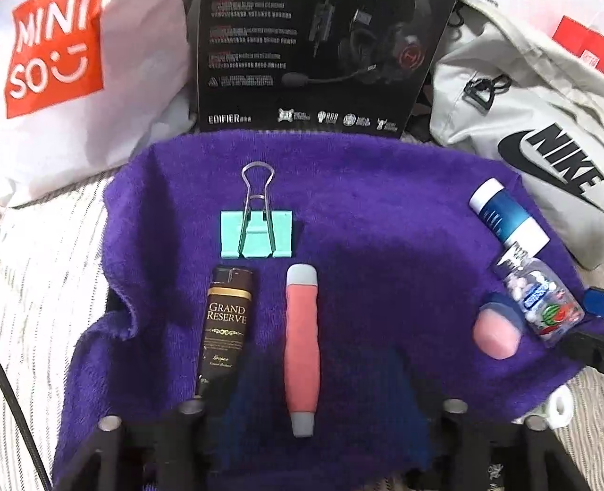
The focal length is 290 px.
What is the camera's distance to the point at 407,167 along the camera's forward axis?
0.224 metres

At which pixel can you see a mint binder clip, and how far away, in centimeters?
(257,231), 16.4 centimeters

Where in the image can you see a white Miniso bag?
(54, 43)

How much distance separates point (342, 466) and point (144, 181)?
0.623ft

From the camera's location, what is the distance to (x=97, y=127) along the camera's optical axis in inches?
6.27

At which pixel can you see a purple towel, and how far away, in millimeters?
(374, 194), 218 millimeters

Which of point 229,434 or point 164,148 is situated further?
point 164,148

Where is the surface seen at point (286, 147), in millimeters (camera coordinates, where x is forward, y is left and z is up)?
(199, 12, 70)

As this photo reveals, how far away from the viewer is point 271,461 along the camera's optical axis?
9.9 centimetres

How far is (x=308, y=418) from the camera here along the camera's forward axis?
0.360 ft

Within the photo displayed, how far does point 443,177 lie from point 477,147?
7.4 centimetres

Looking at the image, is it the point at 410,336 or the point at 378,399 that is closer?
the point at 378,399

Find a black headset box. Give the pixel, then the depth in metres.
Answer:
[318, 38], 0.196 metres

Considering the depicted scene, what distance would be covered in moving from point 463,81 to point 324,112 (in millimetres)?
150

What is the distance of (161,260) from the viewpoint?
0.494 feet

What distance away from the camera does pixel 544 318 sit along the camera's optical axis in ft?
0.484

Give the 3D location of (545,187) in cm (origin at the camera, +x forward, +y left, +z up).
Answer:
(21.5, -24.6, 6.8)

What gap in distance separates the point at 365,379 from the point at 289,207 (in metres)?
0.120

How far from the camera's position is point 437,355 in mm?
143

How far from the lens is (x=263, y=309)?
5.90 inches

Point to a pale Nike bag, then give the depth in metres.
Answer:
[553, 156], 0.195 metres

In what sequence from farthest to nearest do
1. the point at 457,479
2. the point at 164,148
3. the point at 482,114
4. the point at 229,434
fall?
the point at 482,114
the point at 164,148
the point at 229,434
the point at 457,479
